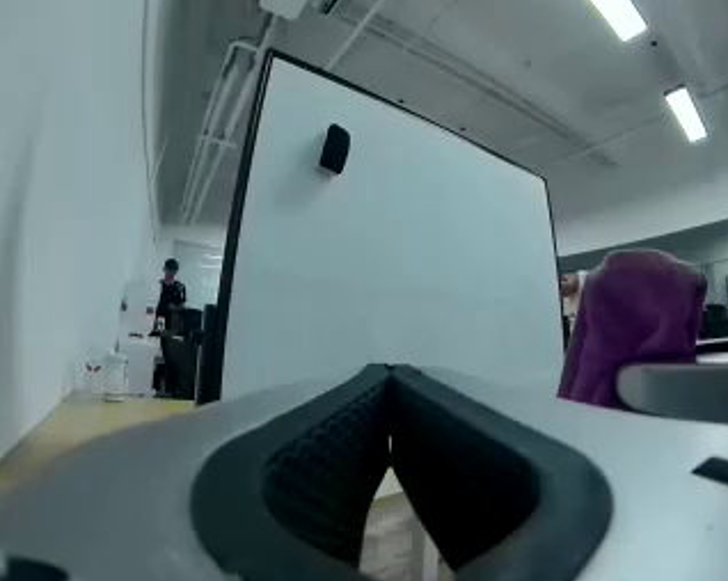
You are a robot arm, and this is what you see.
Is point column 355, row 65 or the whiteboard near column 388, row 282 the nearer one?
the whiteboard near column 388, row 282
